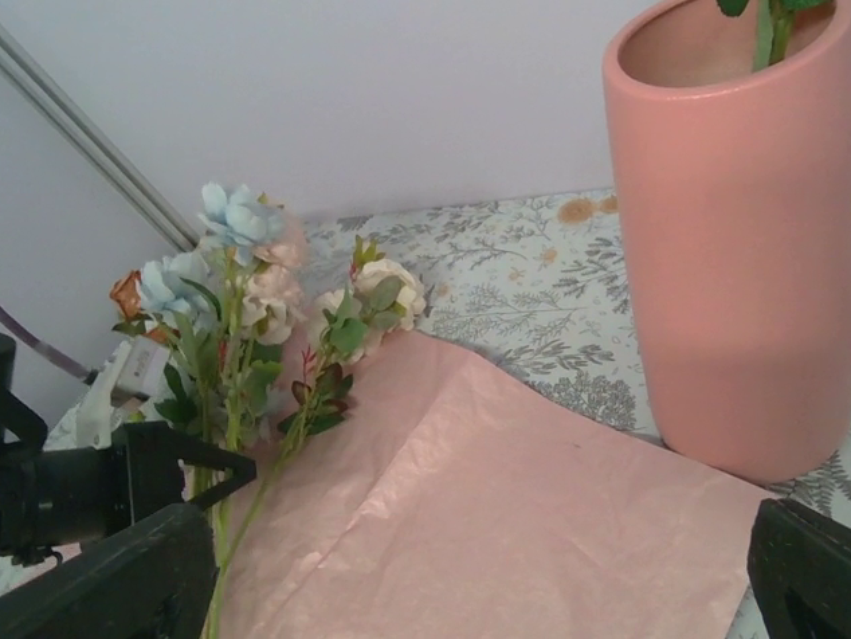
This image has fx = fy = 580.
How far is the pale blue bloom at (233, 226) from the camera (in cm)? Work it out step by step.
True span ≈ 5.1 cm
Opposite edges: (223, 246), (251, 192)
Apparent span = √((251 − 223)² + (246 − 192)²) = 61 px
Distance from the camera = focal length × true span / apparent span = 580 × 5.1 / 61 = 48.5 cm
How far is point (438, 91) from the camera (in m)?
0.58
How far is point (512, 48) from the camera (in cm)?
52.7
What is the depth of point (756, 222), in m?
0.22
